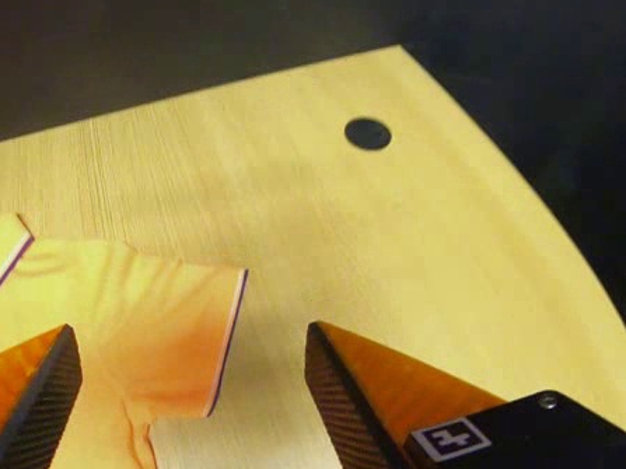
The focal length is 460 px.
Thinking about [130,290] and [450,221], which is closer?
[130,290]

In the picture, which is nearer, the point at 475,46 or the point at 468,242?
the point at 468,242

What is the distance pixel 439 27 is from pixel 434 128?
175 mm

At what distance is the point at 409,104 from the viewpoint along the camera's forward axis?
499 mm

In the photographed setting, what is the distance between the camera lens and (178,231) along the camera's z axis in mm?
384

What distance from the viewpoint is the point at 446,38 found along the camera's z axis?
538 mm

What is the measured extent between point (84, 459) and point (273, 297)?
0.203m

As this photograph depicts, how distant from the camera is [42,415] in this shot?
3.83 inches

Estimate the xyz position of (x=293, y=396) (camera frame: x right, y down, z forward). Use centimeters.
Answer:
(-0.6, 13.3, 30.9)

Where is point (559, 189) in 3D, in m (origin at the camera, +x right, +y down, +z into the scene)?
(0.485, -0.065, 0.780)

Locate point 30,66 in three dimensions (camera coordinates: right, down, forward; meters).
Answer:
(-0.275, -0.184, 0.351)

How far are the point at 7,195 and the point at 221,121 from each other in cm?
25.3

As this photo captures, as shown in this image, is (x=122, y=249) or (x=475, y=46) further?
(x=475, y=46)

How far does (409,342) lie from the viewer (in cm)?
34.1

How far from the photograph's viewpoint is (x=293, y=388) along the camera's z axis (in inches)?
12.32

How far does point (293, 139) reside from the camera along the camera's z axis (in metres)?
0.455

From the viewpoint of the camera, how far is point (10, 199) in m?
0.387

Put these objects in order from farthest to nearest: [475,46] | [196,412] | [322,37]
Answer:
[475,46] → [322,37] → [196,412]

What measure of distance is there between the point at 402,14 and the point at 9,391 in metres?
0.560

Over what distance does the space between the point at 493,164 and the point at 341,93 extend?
19.9 cm

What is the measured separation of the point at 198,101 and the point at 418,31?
1.010 ft

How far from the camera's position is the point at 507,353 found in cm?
34.3

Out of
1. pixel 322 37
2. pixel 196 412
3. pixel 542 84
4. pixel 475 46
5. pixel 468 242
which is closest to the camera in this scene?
pixel 196 412
